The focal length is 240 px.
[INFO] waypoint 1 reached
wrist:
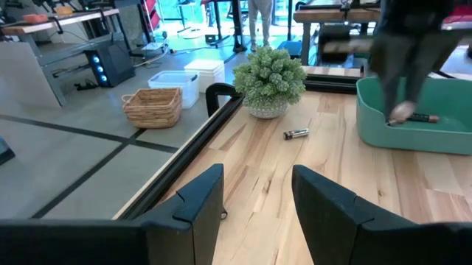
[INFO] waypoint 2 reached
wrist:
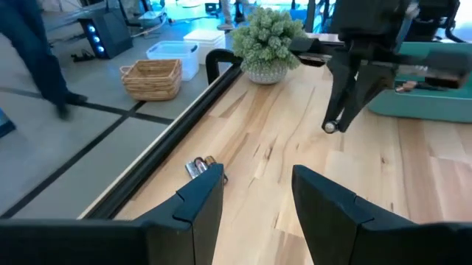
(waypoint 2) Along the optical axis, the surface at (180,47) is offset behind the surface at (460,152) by 2.066 m.
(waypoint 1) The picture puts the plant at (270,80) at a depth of 0.449 m.
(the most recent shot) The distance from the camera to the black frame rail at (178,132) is 0.394 m.
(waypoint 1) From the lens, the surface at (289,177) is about 0.377 m away.
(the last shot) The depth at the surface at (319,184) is 0.081 m.
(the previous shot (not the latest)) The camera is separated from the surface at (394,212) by 0.308 m.
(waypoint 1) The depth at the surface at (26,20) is 2.355 m.
